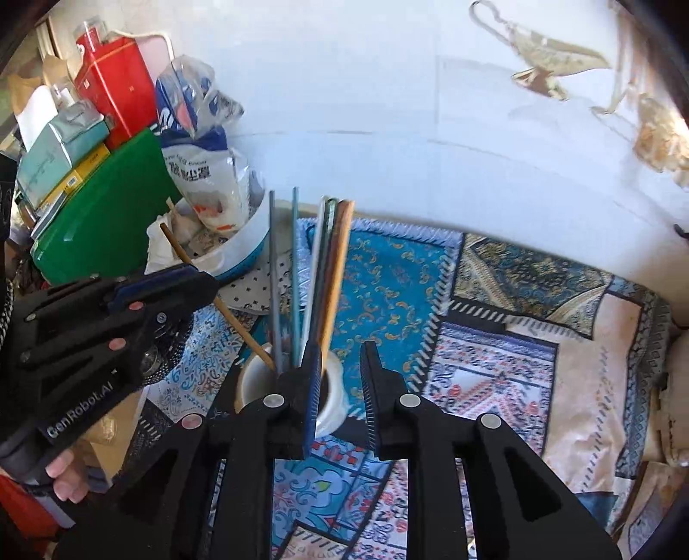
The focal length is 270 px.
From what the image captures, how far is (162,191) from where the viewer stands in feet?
1.170

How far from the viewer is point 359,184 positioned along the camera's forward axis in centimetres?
32.7

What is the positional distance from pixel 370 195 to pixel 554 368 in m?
0.334

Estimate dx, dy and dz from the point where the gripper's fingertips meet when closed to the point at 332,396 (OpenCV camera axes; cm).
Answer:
(-0.5, 5.0, 6.5)

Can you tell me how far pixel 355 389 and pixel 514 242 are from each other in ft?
0.877

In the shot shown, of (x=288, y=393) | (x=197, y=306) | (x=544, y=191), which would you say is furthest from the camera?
(x=544, y=191)

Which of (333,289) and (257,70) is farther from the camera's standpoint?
(257,70)

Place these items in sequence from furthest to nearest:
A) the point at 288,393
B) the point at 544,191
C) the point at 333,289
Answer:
1. the point at 544,191
2. the point at 333,289
3. the point at 288,393

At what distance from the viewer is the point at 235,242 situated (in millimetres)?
312

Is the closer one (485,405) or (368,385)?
(368,385)

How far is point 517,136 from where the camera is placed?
0.181m

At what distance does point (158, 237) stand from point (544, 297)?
543 millimetres

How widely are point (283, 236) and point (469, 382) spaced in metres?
0.342

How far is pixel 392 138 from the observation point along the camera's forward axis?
252 millimetres

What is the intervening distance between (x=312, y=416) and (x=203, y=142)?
0.265 m

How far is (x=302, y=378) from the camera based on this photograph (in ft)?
0.300

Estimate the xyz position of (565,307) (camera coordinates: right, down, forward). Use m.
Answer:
(0.326, 0.033, 0.273)

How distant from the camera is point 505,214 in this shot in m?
0.260

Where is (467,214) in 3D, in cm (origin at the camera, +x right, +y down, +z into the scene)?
(15.9, -8.6, 29.0)

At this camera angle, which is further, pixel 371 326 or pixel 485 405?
pixel 371 326

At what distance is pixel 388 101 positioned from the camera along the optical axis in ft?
0.711

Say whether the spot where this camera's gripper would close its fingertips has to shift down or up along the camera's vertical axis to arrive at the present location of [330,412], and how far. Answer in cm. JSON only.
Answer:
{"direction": "down", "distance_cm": 6.3}

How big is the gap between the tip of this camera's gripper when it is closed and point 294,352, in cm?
9.7

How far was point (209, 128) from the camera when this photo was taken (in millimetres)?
203

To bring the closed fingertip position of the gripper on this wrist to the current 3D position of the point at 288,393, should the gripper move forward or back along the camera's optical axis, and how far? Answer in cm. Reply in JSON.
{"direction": "back", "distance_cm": 4.7}

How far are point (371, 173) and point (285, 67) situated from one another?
0.167m

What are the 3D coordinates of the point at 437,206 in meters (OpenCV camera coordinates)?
(0.124, -0.096, 0.302)
